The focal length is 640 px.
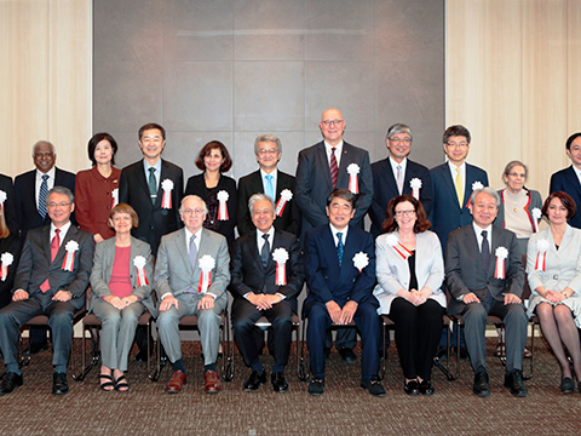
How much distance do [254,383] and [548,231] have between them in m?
2.41

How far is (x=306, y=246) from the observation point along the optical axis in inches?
184

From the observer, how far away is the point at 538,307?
178 inches

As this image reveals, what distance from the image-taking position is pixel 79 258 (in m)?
4.67

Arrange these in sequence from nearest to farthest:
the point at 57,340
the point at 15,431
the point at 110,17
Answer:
the point at 15,431, the point at 57,340, the point at 110,17

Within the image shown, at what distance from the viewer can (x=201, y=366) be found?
4.97 metres

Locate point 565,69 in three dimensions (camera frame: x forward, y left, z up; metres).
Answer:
(6.45, -2.74, 1.48)

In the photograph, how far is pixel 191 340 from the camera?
6063 mm

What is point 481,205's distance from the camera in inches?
183

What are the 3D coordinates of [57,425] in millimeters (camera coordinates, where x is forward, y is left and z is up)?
(3518, 1299, -1158)

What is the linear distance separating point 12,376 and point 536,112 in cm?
528

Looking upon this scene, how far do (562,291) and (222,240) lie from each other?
2.46 meters

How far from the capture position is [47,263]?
4652 mm

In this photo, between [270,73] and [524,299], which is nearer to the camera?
[524,299]

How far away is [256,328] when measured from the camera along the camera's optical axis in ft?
15.0

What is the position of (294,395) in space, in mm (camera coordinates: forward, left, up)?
(4171, -27, -1158)

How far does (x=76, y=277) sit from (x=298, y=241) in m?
1.65

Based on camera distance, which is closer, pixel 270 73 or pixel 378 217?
pixel 378 217

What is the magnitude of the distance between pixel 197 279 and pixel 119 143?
2191 millimetres

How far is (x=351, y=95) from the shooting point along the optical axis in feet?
20.6

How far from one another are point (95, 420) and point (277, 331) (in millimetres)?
1302

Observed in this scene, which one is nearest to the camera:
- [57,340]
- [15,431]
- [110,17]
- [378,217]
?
[15,431]

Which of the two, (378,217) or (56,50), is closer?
(378,217)
